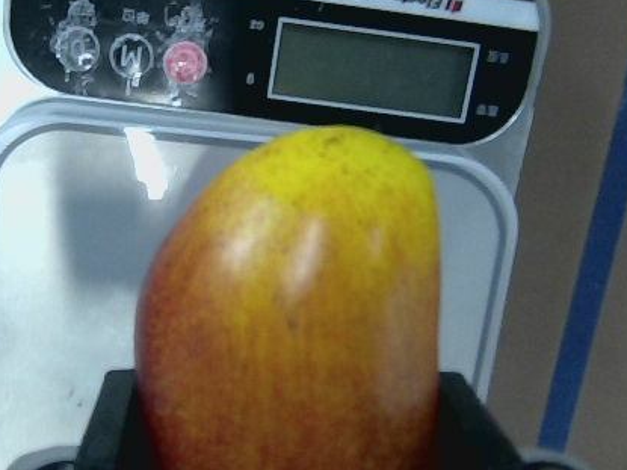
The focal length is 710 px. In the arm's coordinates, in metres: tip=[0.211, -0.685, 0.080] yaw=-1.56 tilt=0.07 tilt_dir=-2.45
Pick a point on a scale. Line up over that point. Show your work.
Scale: at (171, 37)
Going straight down, the gripper lands at: (273, 349)
Error right in the picture ≈ -0.023 m
Error up in the picture ≈ 0.066 m
Picture right, in the arm's axes = (cos(yaw), sin(yaw)) = (cos(-1.56), sin(-1.56)) = (0.011, -1.000)
Picture up, in the arm's axes = (-sin(yaw), cos(yaw)) = (1.000, 0.011)
Move = error right · picture right + error up · picture up = -0.023 · (0.011, -1.000) + 0.066 · (1.000, 0.011) = (0.066, 0.024) m
Target = tip + move = (0.211, -0.685) + (0.066, 0.024) = (0.277, -0.661) m
Length of the move = √(0.066² + 0.024²) = 0.070 m
Already lined up (within 0.02 m)? 0.070 ≥ 0.02, so no
